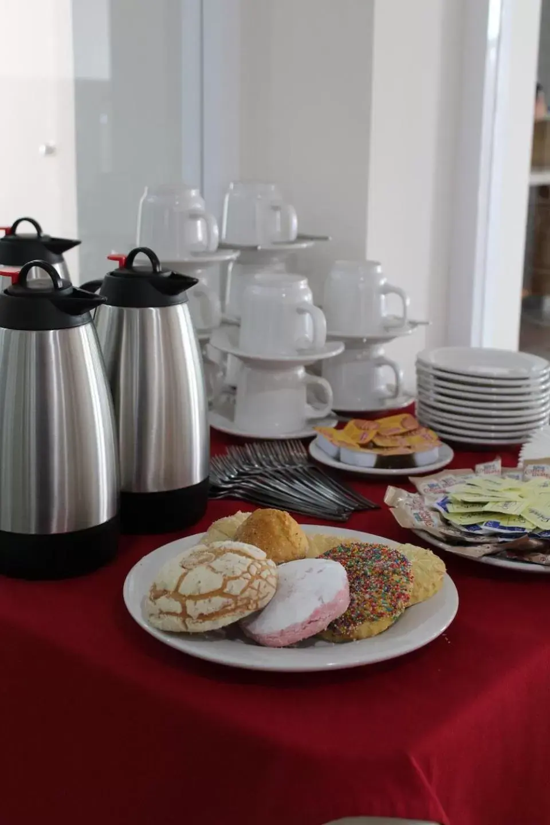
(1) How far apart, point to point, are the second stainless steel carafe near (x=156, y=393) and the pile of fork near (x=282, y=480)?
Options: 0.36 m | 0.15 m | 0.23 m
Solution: 0.23 m
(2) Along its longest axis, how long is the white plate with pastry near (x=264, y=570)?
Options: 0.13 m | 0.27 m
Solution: 0.27 m
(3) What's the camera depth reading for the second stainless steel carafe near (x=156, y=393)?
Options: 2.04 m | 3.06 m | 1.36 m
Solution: 1.36 m
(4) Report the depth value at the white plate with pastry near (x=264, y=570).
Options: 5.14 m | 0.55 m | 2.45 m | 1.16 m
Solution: 1.16 m
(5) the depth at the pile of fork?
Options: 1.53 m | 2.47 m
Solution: 1.53 m
